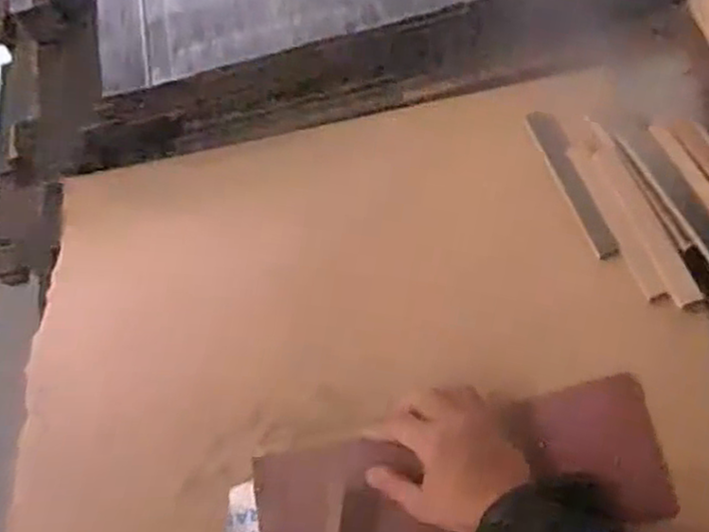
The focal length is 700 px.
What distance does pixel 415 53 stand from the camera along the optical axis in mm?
738

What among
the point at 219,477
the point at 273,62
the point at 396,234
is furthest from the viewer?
the point at 273,62

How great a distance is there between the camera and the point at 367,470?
1.756ft

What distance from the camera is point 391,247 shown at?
65.7 cm

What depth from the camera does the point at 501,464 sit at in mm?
510

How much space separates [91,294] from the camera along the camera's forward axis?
0.713m

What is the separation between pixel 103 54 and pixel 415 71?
0.301 m

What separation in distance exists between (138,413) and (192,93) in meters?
0.310

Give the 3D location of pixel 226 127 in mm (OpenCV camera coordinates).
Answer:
(-122, -140, 775)

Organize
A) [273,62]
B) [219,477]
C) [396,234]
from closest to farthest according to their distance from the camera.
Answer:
[219,477], [396,234], [273,62]

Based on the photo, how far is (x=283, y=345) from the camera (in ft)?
2.122

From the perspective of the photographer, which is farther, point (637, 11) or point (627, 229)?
point (637, 11)

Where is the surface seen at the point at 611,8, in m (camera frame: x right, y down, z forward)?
(0.265, -0.265, 0.700)

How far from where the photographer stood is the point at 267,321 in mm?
661

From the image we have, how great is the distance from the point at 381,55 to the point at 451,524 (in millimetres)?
474

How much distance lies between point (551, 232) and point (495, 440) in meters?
0.203

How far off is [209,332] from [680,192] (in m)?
0.440

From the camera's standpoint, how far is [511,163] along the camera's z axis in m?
0.656

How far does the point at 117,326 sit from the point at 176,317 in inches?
2.06

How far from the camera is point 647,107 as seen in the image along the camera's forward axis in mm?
687

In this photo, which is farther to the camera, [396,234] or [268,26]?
[268,26]

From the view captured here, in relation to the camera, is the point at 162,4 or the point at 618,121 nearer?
the point at 618,121

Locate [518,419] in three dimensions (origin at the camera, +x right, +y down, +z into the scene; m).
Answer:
(0.126, 0.119, 0.524)
